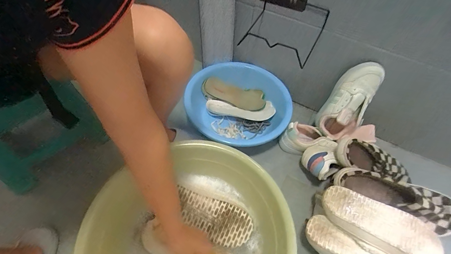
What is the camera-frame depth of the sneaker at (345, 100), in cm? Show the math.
Edge pixels: (375, 62), (327, 137)
Actual size parallel to the image plane ≈ 25.4 cm
Apparent size = √((375 - 327)² + (137 - 62)²) = 89 px
Focal length ≈ 240 px
Depth = focal length · actual size / apparent size = 240 · 25.4 / 89 = 68.5 cm
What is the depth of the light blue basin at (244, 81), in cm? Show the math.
Edge pixels: (183, 103), (292, 103)
Actual size parallel to the image plane ≈ 37.1 cm
Apparent size = 292 - 183 = 109 px
Depth = focal length · actual size / apparent size = 240 · 37.1 / 109 = 81.7 cm
